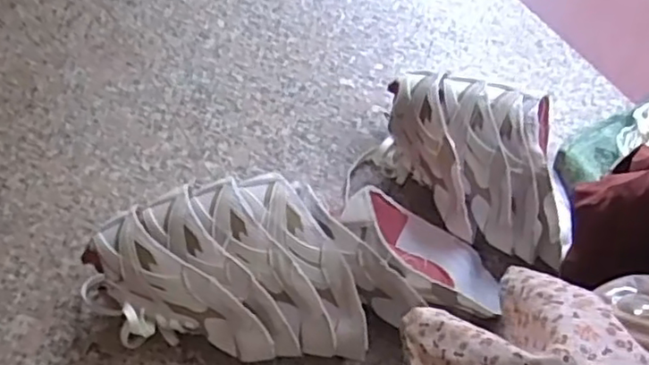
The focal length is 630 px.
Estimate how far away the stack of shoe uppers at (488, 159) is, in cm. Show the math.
Endpoints: (392, 82), (557, 269)
Actual size ≈ 31.1 cm
Size in pixels = √((557 - 392)² + (269 - 82)²) = 249 px
Depth = focal length · actual size / size in pixels = 630 · 31.1 / 249 = 78.7 cm
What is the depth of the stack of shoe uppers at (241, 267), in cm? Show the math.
Endpoints: (81, 290), (355, 281)
Actual size ≈ 30.3 cm
Size in pixels = √((355 - 81)² + (290 - 281)²) = 274 px
Depth = focal length · actual size / size in pixels = 630 · 30.3 / 274 = 69.7 cm
